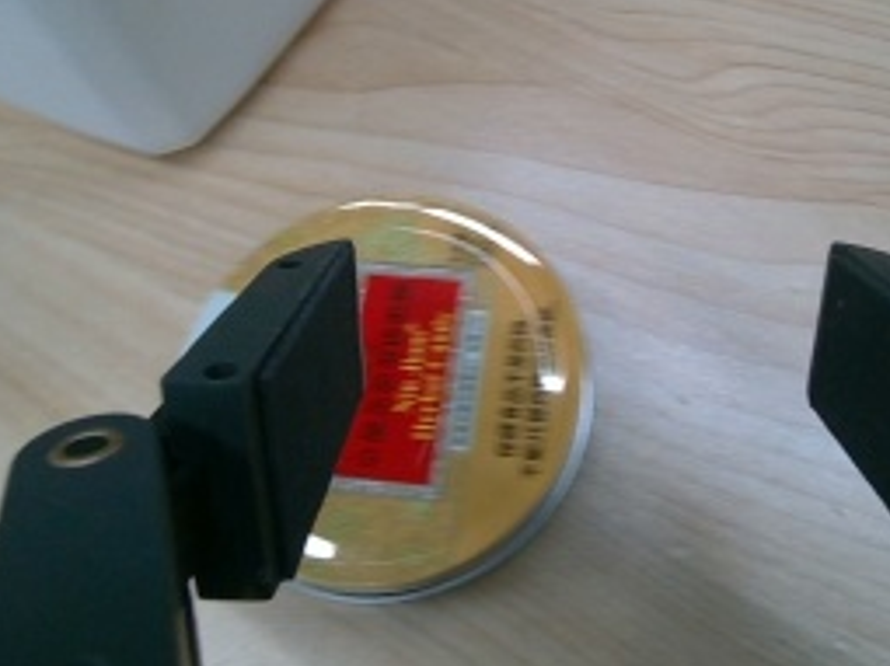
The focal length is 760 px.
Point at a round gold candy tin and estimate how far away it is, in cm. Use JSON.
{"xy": [462, 451], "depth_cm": 12.2}
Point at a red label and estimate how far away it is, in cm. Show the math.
Location: (410, 301)
Edge pixels: (387, 479), (415, 278)
Apparent size = sqrt((415 - 387)^2 + (479 - 278)^2) = 203 px
Real size ≈ 3.5 cm
Depth = focal length * real size / apparent size = 760 * 3.5 / 203 = 13.1 cm
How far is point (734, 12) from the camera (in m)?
0.195
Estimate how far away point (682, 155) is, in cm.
17.5
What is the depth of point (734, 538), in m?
0.135
